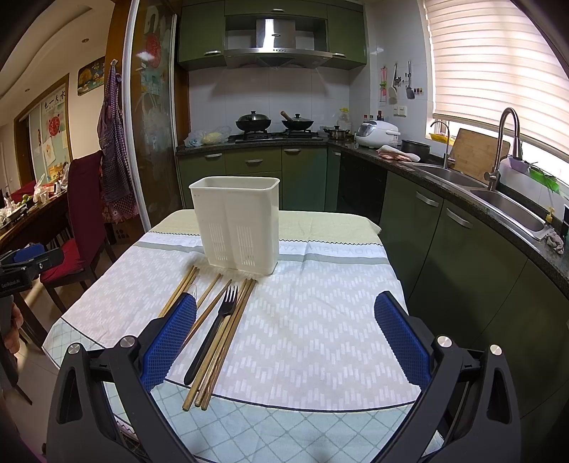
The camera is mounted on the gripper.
Behind pixel (237, 198), at a greater camera distance, sits pixel (366, 229), by 20.8 centimetres.
Between pixel (366, 229) and pixel (160, 341), the distance is 52.1 centimetres.
Along the camera's viewing axis, the white holder at (236, 220) is 33.3 centimetres out.
In this image, the depth of pixel (373, 367) is roughly 21.5 centimetres.
The distance between the lens and pixel (172, 366) is 21.5 centimetres.
The depth at pixel (339, 124) is 210.5 centimetres.
Relative to the camera, pixel (160, 341) sits at a depth of 6.9 centimetres.
